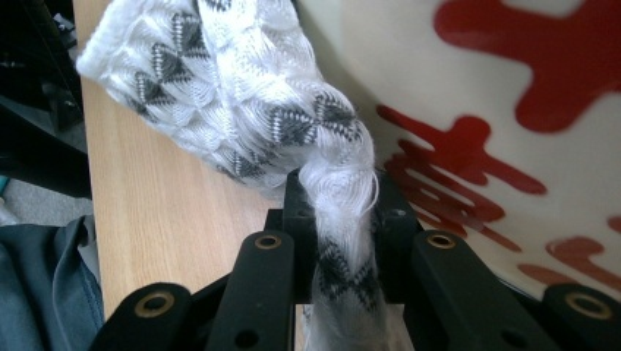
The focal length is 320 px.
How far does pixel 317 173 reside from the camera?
0.08 metres

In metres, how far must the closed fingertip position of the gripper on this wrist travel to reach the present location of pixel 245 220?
0.06

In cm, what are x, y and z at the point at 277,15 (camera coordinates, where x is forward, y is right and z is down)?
(8.0, -0.8, -4.0)

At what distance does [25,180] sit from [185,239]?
0.758ft

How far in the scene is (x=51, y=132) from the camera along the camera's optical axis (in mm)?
1175

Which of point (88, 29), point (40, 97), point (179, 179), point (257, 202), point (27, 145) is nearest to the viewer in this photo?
point (257, 202)

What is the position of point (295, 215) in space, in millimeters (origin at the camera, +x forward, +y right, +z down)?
(78, -4, 10)

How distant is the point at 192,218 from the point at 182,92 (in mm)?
94

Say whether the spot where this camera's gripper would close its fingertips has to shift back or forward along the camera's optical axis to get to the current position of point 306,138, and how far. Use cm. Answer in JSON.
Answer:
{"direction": "back", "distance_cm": 3.3}

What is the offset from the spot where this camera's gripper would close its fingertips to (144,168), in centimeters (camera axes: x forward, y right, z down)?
(7.7, -10.8, -1.0)

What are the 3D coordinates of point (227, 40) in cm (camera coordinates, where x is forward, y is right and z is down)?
(8.0, -2.1, -3.4)

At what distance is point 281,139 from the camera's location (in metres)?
0.08

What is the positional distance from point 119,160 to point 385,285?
185mm

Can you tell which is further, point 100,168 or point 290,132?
point 100,168

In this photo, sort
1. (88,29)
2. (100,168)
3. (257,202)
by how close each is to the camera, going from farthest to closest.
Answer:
1. (88,29)
2. (100,168)
3. (257,202)

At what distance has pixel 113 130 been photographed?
0.20m

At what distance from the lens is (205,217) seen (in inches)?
6.60

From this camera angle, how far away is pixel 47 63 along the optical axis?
1.06m

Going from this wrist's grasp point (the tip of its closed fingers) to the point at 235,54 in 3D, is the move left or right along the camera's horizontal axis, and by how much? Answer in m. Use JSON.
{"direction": "left", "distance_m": 0.028}

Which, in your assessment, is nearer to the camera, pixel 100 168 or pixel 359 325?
pixel 359 325

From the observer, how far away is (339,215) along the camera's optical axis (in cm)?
7.7

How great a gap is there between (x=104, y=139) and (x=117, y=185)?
3.5 centimetres

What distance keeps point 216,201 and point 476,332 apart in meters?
0.14

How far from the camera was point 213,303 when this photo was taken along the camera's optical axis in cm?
6.7

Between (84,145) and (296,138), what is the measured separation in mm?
1312

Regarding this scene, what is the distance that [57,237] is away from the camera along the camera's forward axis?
256 millimetres

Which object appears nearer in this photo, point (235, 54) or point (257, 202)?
point (235, 54)
